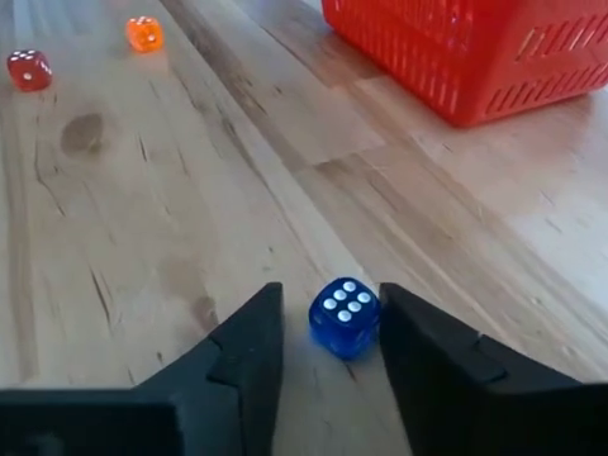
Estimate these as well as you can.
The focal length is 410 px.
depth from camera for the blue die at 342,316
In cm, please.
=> 8.9
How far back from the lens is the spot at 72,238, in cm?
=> 10.8
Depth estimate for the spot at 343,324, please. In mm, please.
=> 88
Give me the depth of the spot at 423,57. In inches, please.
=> 6.2
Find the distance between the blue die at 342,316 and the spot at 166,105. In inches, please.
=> 4.3
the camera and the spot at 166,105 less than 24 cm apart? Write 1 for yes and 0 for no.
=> 1
